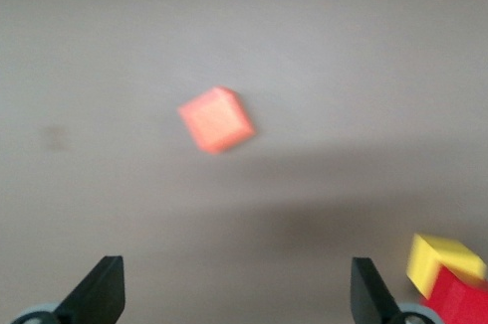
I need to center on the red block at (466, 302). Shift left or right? right
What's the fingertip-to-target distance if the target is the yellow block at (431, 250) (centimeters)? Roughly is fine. 31 cm
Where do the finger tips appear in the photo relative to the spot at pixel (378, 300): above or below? above
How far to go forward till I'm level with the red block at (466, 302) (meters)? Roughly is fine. 0.16 m
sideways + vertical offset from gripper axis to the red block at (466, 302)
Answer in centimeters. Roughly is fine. 19 cm right; 11 cm down
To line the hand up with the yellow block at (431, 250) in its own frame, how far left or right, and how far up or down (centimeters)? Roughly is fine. 18 cm right; 9 cm down
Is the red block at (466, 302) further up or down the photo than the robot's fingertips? down
